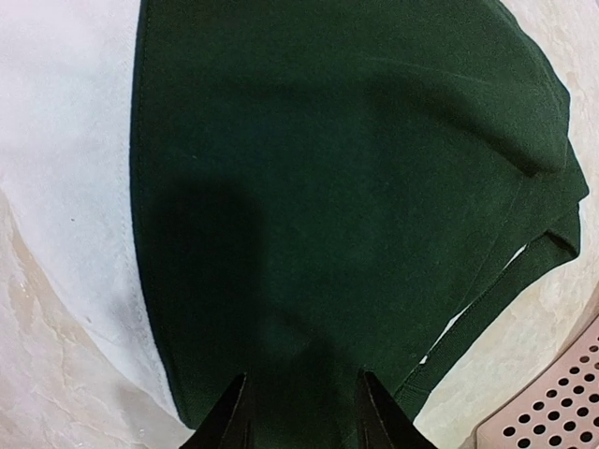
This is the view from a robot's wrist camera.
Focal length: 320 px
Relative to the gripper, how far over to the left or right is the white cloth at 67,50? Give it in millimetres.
92 millimetres to the left
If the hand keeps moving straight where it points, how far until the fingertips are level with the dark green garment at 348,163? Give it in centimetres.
5.7 centimetres
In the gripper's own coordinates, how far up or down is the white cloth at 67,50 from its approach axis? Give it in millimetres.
111 millimetres up
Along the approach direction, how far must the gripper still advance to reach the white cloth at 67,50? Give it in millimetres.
47 millimetres
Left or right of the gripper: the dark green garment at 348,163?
right
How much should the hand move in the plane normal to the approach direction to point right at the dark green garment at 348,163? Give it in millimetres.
17 millimetres to the right, then 57 millimetres up
